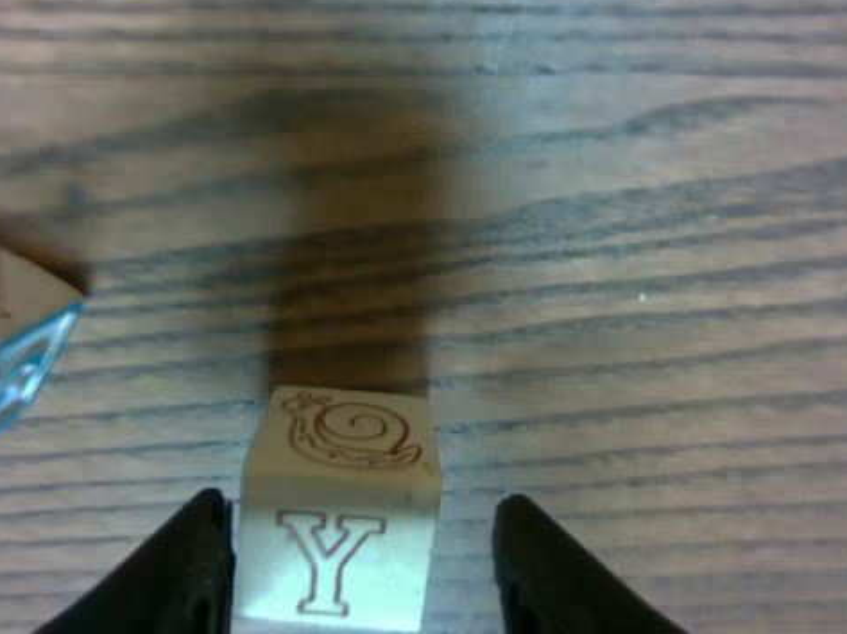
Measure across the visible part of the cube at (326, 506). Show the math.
True span ≈ 2.9 cm
Edge pixels: (243, 500), (437, 516)
Span in the image = √((437 - 243)² + (516 - 500)²) = 195 px
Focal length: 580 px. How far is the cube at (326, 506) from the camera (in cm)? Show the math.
Depth = focal length × true span / span in the image = 580 × 2.9 / 195 = 8.6 cm
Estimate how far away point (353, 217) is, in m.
0.106
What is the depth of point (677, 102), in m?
0.099
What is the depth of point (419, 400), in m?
0.112
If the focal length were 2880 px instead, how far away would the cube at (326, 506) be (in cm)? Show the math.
Depth = focal length × true span / span in the image = 2880 × 2.9 / 195 = 42.8 cm
